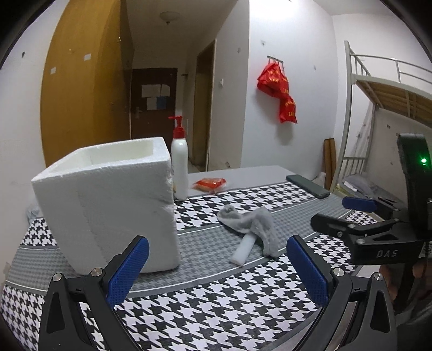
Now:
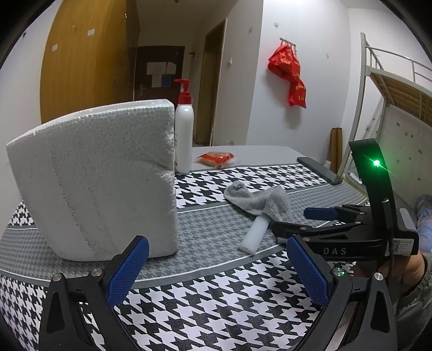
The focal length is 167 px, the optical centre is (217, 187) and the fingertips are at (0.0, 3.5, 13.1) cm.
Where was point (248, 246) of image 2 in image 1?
[237, 259]
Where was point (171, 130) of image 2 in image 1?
[169, 175]
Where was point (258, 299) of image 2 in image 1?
[246, 301]
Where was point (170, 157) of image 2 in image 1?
[170, 194]
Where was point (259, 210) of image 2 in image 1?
[247, 229]
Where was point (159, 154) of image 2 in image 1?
[162, 193]
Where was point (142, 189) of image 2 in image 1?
[150, 218]
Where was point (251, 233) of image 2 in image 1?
[240, 248]
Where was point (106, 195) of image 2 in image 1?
[123, 223]
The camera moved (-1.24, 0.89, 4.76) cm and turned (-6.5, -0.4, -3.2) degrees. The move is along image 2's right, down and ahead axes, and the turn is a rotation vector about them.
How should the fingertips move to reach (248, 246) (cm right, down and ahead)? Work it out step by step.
Match in image 1: (237, 259)
Lens distortion: small
Without the rotation = (237, 259) rotated by (6.5, 0.4, 3.2) degrees = (234, 239)
Shift in x = 234 - 248 = -14 px
Pixels from centre = 234 - 217 = 17 px
Depth = (focal length × move right - pixels from centre × move ahead) / shift = (167 × (-1.24) - 17 × 4.76) / (-14) = (-207.08 - 80.92) / (-14) = -288 / (-14) = 20.6 cm
Right of the camera ≈ 4.0 cm
Down from the camera ≈ 7.6 cm
Offset = (right, down, depth) - fingertips = (4.0, 7.6, 20.6) - (0.0, 3.5, 13.1) = (4.0, 4.1, 7.5) cm
Between the fingers? no
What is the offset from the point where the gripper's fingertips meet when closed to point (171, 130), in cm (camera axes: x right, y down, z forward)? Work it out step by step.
Match in image 1: (169, 175)
Lens distortion: too large to triangulate
Depth by eye ≈ 11.4 cm
Right of the camera ≈ -3.4 cm
Down from the camera ≈ -4.2 cm
Offset = (right, down, depth) - fingertips = (-3.4, -4.2, 11.4) - (0.0, 3.5, 13.1) = (-3.4, -7.7, -1.7) cm
Between the fingers? no
